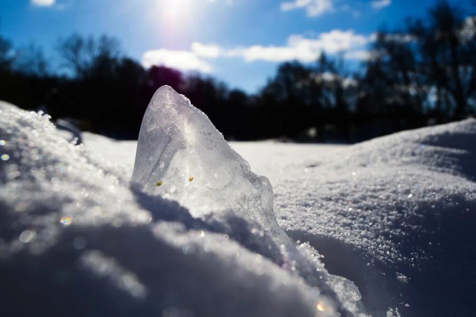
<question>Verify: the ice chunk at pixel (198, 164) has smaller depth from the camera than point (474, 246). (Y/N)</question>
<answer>Y.</answer>
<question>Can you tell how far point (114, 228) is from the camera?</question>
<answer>18.0 centimetres.</answer>
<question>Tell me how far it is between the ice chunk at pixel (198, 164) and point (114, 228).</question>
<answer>9.7 centimetres.</answer>
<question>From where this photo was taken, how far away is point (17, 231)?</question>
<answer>16.8 centimetres.</answer>
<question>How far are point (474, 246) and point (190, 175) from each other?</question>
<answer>22.1 centimetres.</answer>
